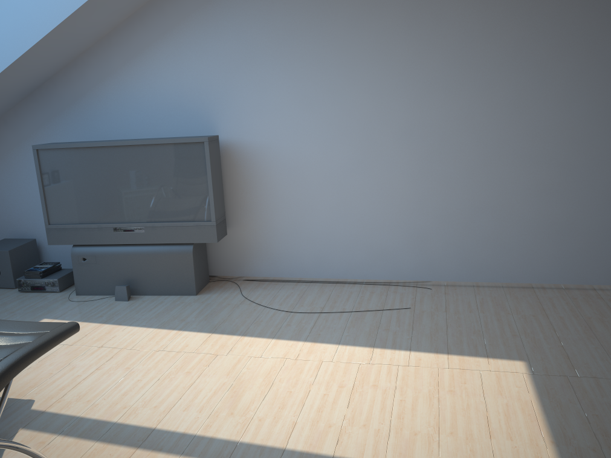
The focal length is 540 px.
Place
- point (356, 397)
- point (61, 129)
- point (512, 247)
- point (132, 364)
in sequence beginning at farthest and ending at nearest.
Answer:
point (61, 129) > point (512, 247) > point (132, 364) > point (356, 397)

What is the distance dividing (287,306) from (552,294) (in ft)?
7.38

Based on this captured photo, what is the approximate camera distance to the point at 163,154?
478cm

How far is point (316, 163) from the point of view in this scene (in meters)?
4.92

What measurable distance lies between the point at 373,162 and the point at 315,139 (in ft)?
1.84

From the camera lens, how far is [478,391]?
3103 millimetres

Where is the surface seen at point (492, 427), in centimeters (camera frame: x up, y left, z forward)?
(-102, -96, 276)

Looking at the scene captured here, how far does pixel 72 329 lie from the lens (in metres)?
2.57

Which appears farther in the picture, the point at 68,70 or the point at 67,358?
the point at 68,70

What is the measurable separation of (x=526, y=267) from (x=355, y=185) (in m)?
1.67

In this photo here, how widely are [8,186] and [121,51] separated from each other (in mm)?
2005

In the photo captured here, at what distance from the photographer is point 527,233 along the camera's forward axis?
15.2ft

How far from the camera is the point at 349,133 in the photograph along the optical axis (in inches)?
188

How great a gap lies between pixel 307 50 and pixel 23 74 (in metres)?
2.64

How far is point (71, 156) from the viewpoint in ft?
16.1

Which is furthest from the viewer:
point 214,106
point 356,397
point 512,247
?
point 214,106

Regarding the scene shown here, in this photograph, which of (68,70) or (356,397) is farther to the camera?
(68,70)

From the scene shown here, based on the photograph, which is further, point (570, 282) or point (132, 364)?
point (570, 282)

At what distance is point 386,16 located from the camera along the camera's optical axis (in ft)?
14.7

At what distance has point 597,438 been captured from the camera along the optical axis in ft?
8.62

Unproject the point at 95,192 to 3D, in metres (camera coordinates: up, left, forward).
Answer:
(0.34, 1.95, 4.96)

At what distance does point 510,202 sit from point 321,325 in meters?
1.96

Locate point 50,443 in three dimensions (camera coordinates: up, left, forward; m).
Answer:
(-1.13, 1.34, 2.83)
